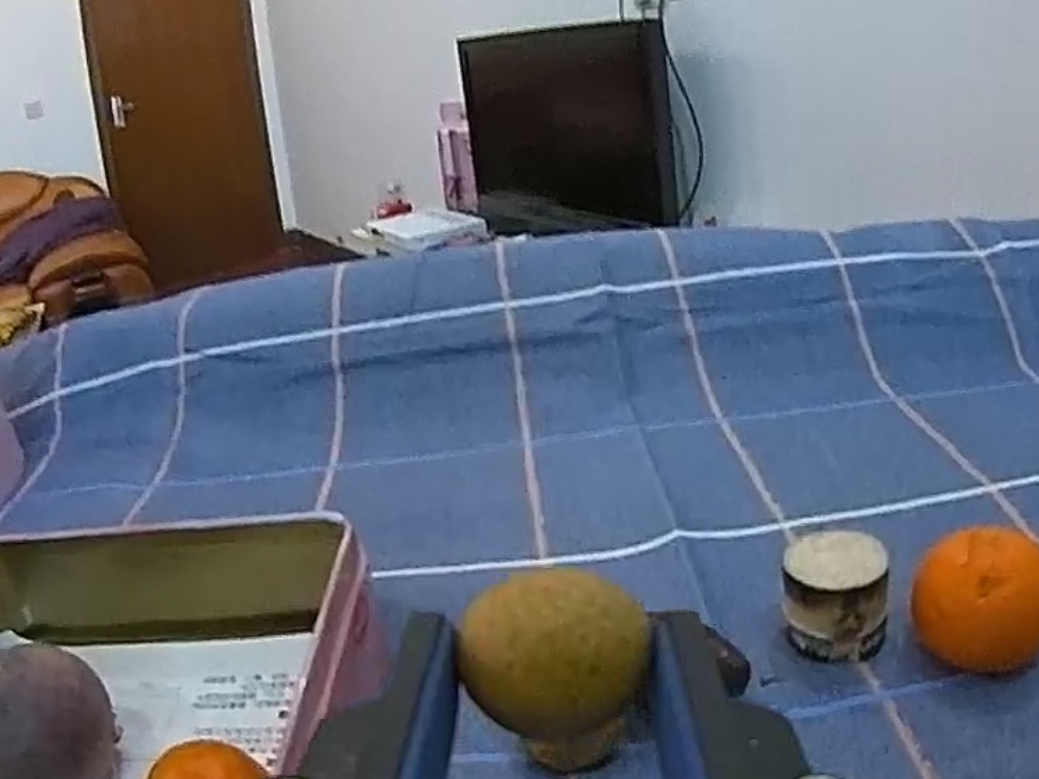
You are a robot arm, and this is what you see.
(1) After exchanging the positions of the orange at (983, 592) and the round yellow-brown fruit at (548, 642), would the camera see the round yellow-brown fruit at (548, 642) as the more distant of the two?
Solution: yes
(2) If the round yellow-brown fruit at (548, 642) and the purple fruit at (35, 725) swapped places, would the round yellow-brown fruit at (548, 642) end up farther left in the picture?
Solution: yes
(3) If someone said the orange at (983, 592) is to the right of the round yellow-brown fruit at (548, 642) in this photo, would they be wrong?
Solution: no
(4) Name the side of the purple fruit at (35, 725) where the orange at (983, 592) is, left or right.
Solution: right
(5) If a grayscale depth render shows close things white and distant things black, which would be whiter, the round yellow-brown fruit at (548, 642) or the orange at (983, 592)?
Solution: the round yellow-brown fruit
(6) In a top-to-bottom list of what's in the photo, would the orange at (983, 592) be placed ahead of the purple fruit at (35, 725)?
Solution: yes
